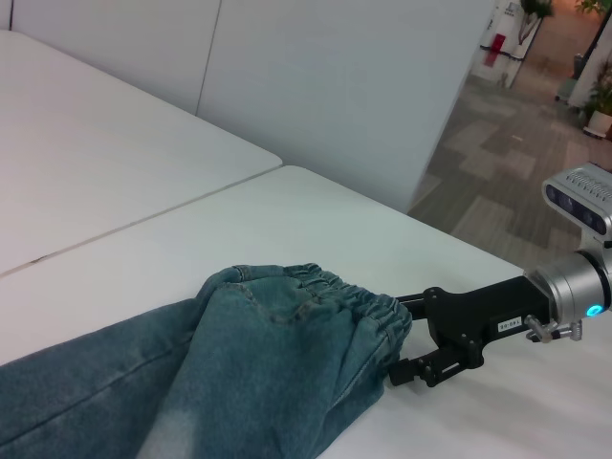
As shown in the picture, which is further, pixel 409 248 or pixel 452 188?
pixel 452 188

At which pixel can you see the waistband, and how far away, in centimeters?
(354, 306), 50.9 centimeters

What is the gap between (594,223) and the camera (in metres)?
0.46

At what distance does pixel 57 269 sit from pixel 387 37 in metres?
0.56

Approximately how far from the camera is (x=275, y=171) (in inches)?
33.96

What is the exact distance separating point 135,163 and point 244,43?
0.31 m

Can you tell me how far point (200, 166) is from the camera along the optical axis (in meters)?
0.79

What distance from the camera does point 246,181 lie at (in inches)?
31.47

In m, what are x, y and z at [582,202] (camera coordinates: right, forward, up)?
(0.223, 0.463, 0.024)

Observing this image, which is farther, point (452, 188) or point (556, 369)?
point (452, 188)

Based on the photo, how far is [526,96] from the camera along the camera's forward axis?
582.5 cm

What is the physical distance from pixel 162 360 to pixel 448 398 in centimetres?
24.4

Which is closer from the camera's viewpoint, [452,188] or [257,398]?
[257,398]

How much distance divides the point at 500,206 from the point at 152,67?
99.62 inches

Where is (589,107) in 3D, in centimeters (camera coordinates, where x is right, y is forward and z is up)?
(267.2, 542.6, 115.2)

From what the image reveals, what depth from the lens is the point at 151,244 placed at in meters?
0.58

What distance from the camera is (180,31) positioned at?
96.8cm

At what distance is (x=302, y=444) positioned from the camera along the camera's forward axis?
384mm
